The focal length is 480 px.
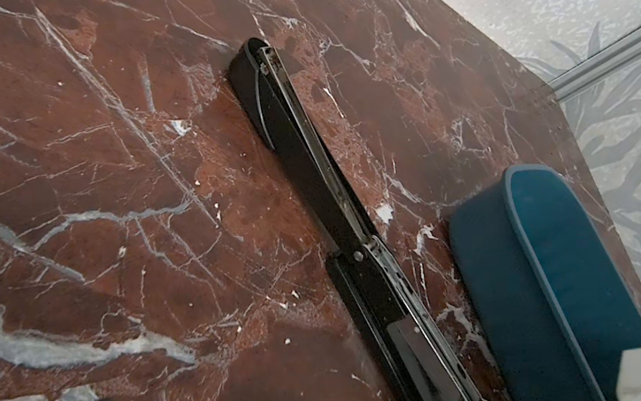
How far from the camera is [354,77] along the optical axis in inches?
16.71

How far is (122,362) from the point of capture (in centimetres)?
20.0

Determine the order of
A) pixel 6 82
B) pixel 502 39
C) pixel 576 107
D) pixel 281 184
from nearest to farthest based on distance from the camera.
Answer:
pixel 6 82 < pixel 281 184 < pixel 502 39 < pixel 576 107

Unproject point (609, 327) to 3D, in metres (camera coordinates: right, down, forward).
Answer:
(0.254, 0.102, 0.471)

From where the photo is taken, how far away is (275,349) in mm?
257

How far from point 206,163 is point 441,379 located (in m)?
0.177

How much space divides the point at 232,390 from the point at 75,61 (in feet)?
0.563

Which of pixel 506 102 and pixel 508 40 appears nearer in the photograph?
pixel 506 102

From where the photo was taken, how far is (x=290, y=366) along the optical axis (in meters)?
0.259

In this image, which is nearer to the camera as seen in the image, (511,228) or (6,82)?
(6,82)

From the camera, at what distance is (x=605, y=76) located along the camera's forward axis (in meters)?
0.909

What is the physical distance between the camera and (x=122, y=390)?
0.196 m

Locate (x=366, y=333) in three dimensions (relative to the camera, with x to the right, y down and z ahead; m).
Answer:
(0.025, 0.073, 0.303)

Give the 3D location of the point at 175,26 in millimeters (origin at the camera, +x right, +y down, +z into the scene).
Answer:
(-94, -105, 294)

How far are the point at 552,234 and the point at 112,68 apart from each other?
426 mm

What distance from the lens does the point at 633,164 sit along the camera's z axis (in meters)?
0.855

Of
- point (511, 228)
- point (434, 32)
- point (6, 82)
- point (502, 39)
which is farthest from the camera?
point (502, 39)

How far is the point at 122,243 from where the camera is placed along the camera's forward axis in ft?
0.712

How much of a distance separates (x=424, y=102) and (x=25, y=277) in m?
0.408

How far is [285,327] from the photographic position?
0.875 feet

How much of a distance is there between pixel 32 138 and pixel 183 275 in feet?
0.299

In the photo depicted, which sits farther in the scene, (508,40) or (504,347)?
(508,40)

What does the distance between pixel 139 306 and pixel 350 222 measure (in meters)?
0.132
